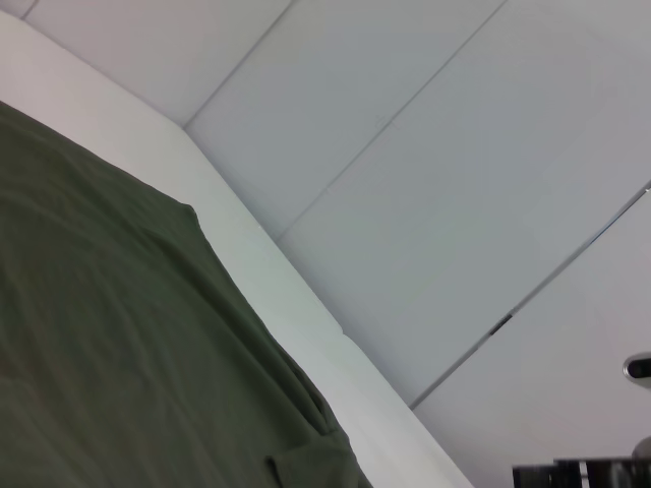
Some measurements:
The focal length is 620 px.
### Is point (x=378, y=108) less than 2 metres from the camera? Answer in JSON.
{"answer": true}

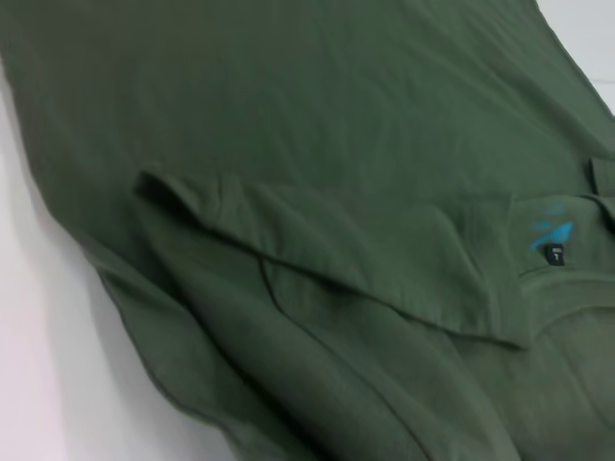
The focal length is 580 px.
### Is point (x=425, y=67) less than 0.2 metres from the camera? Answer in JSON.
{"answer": false}

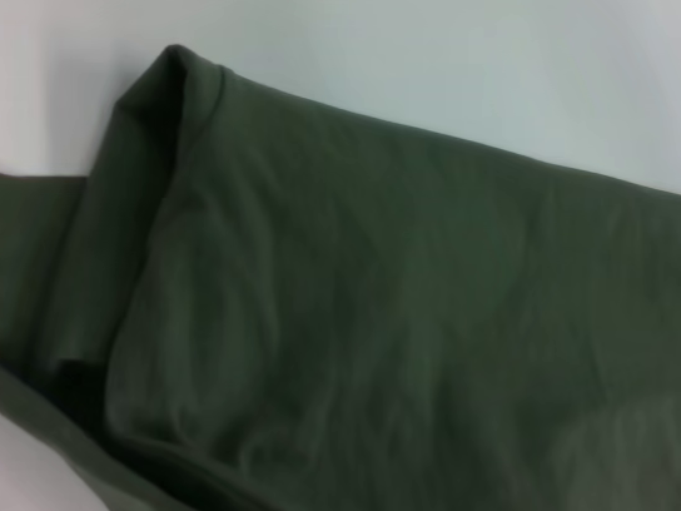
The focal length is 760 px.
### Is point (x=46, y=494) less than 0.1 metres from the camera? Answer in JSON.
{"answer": false}

